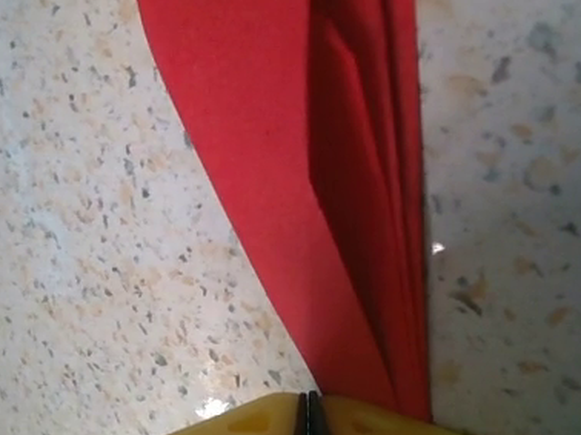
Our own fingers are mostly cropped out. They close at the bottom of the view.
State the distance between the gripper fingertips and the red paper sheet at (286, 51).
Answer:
5.6 cm
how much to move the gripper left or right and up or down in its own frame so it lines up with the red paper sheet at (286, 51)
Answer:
0.4 cm left / 5.6 cm up
